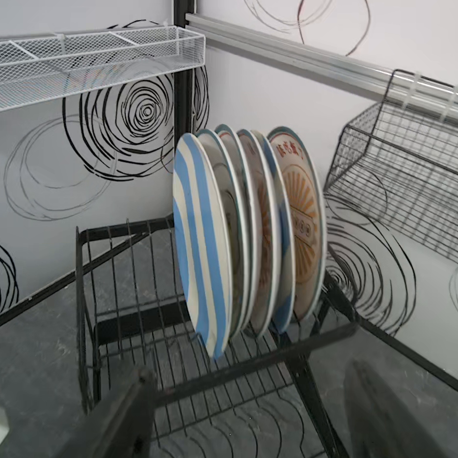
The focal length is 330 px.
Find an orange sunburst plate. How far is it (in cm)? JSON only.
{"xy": [305, 224], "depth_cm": 29.2}
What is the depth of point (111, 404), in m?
0.075
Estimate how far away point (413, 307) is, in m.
0.608
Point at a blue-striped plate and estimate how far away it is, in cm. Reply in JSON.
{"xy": [201, 244], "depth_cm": 28.6}
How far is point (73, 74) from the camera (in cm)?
48.6
